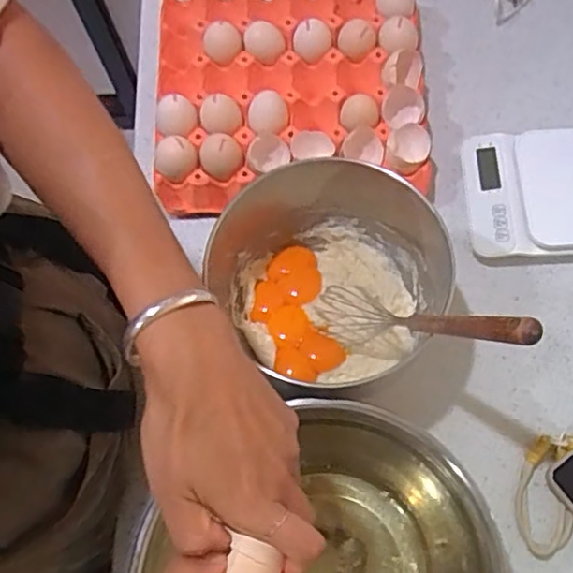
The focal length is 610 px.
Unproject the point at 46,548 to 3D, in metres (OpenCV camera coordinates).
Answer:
(-0.183, 0.201, 0.470)

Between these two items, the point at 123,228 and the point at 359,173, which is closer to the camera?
the point at 123,228

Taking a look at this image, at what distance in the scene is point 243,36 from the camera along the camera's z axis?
0.73 metres

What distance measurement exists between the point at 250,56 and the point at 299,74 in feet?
0.19

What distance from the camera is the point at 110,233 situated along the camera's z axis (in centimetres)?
33.1

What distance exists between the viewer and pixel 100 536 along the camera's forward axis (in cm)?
54.1

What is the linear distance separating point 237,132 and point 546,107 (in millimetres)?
365

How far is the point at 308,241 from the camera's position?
0.65m

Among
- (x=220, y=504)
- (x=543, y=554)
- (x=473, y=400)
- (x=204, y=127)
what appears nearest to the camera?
(x=220, y=504)

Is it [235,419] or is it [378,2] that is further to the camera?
[378,2]

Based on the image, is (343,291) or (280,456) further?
(343,291)

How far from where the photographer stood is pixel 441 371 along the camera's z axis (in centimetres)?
60.0

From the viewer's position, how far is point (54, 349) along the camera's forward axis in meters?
0.47

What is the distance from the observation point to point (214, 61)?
0.73 metres

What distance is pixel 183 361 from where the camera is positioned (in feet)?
1.00

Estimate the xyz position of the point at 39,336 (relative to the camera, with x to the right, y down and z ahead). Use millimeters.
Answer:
(-178, 39, 468)

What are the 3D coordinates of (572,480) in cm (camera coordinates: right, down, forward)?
(26.6, 18.0, 52.6)

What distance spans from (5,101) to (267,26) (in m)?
0.44

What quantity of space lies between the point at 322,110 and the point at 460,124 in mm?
164

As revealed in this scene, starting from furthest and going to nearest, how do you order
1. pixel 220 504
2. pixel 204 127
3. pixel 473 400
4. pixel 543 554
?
pixel 204 127
pixel 473 400
pixel 543 554
pixel 220 504

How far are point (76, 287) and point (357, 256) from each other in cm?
27.4

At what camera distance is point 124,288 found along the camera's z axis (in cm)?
31.8

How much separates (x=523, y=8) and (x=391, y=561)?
2.243ft
